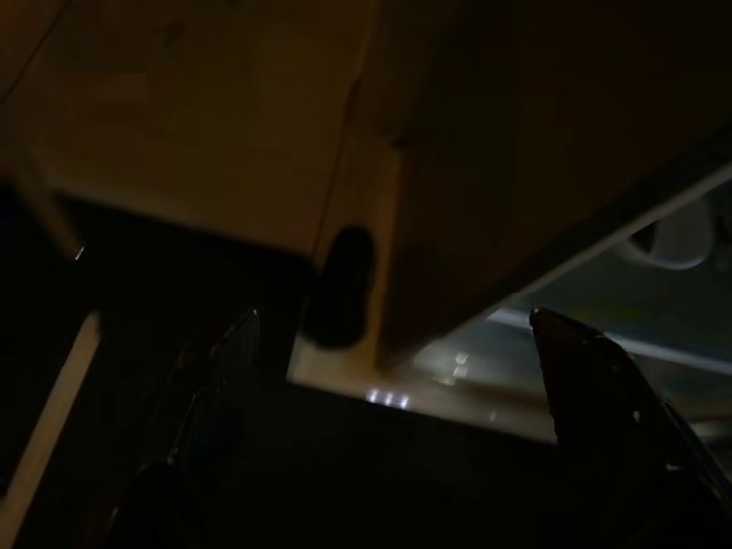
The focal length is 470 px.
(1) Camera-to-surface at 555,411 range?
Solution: 9.6 cm
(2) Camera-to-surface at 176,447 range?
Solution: 6.7 cm
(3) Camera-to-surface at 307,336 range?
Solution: 72.9 cm
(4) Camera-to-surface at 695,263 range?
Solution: 53.6 cm
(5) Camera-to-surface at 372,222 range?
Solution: 81.2 cm
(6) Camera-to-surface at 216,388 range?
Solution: 8.1 cm
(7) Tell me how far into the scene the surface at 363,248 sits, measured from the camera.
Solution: 78.9 cm
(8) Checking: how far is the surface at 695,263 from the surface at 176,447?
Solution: 62.3 cm
